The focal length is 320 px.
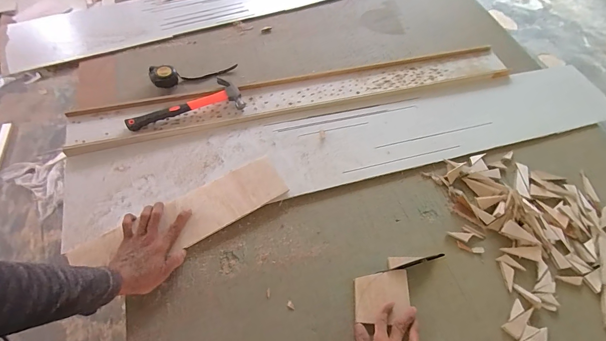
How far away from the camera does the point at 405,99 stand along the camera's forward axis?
83.8 centimetres

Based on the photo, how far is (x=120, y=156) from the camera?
69.3 centimetres

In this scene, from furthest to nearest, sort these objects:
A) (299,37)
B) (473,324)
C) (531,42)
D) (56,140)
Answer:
(531,42) → (56,140) → (299,37) → (473,324)

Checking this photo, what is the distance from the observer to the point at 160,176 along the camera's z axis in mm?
686

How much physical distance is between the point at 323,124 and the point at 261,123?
0.491 ft

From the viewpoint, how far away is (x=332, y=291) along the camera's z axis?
58.6 cm

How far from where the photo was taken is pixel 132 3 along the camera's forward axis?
964 millimetres

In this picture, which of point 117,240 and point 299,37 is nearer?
point 117,240

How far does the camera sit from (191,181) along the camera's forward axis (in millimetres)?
679

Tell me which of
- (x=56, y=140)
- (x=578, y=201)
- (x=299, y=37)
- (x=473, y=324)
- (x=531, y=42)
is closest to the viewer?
(x=473, y=324)

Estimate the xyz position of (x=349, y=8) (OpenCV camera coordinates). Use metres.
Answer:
(0.149, -0.525, 1.037)

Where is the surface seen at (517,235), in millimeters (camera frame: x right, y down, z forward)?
(436, 133, 651)

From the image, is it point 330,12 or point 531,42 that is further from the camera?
point 531,42

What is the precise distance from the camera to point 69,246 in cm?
58.7

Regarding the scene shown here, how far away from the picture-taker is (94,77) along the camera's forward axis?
0.799 meters

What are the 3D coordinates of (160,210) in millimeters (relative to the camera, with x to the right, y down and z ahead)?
(-270, 76, 601)

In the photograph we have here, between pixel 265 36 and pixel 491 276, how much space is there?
0.838 meters

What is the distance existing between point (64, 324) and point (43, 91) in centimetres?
124.0

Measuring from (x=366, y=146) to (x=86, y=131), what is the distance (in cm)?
63.7

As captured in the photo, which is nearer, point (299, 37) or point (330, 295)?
point (330, 295)

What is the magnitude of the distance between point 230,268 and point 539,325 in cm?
57.0

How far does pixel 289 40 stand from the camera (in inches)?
37.05

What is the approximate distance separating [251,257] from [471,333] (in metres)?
0.419
